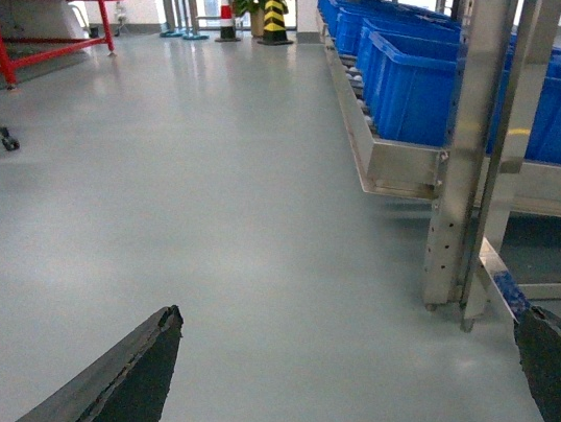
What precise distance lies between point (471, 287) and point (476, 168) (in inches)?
9.01

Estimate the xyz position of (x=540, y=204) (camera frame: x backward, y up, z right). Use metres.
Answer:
(-0.816, 0.014, 0.529)

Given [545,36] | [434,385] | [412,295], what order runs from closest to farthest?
[545,36] < [434,385] < [412,295]

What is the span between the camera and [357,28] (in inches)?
60.57

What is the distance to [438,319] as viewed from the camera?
2.862 ft

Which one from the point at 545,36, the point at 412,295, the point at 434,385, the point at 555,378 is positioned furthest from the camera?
the point at 412,295

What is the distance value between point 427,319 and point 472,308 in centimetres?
10.8

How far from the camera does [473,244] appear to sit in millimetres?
752

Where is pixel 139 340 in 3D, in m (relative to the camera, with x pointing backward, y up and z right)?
(-0.088, -0.027, -0.029)

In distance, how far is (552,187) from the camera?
79.5 centimetres

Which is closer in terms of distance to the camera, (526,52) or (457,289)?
(526,52)

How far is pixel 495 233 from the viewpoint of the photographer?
71.5 centimetres

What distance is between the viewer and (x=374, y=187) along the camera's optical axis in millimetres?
829

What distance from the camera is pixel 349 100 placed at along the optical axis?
3.659 feet

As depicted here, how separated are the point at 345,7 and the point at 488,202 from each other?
155.9 cm

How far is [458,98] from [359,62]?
29.29 inches

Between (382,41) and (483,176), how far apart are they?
1.158ft

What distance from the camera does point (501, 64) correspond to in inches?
25.26

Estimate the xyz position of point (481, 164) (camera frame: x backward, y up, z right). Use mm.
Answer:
(-714, 82, 352)

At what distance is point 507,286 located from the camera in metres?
0.66

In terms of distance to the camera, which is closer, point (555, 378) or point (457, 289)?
point (555, 378)

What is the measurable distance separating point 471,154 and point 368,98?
1.184ft

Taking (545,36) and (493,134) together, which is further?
(493,134)
